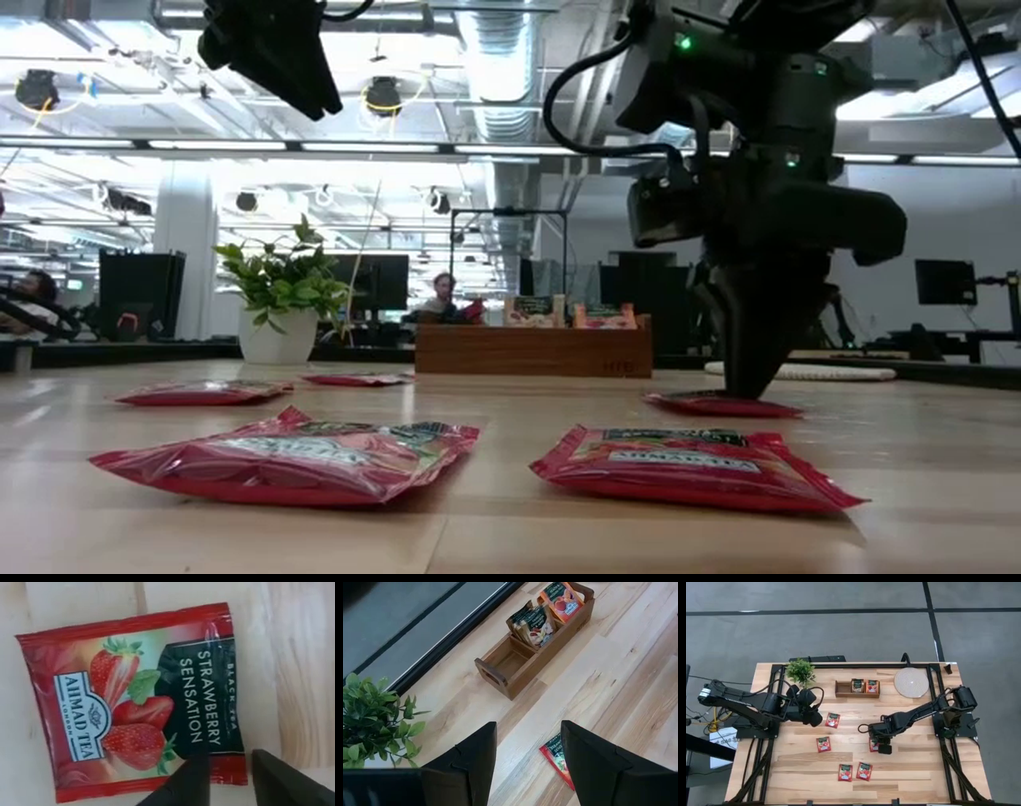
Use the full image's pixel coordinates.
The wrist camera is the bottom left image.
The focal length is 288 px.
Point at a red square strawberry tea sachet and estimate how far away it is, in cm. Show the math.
Location: (133, 700)
Opposite edges: (43, 723), (236, 693)
Size in pixels = √((236 − 43)² + (723 − 693)²) = 195 px
Physical size ≈ 6.0 cm
Distance from the camera = focal length × physical size ÷ size in pixels = 288 × 6.0 ÷ 195 = 8.9 cm
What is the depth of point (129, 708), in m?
0.086
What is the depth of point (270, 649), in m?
0.090
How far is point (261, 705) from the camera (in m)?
0.093
